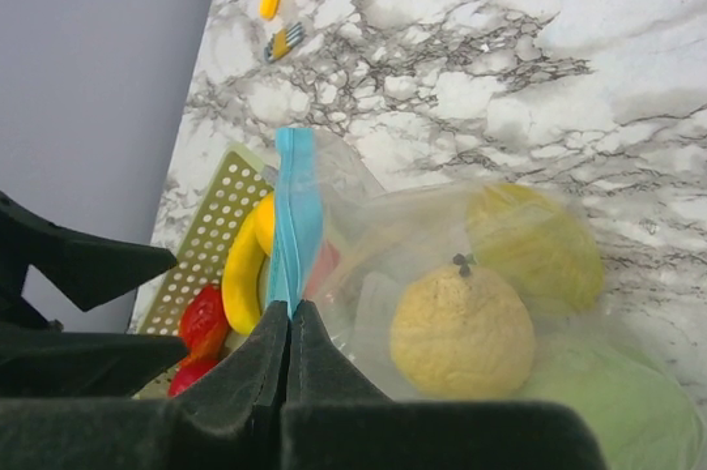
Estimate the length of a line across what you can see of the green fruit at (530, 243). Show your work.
Physical span ≈ 9.8 cm
Edge pixels: (477, 194), (594, 302)
Span in pixels = √((594 − 477)² + (302 − 194)²) = 159 px
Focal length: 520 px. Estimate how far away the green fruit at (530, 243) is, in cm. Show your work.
Distance = focal length × physical span / span in pixels = 520 × 9.8 / 159 = 32.1 cm
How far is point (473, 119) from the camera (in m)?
0.41
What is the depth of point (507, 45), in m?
0.40
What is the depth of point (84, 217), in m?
0.73
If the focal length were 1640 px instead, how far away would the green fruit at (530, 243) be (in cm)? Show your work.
Distance = focal length × physical span / span in pixels = 1640 × 9.8 / 159 = 101.1 cm
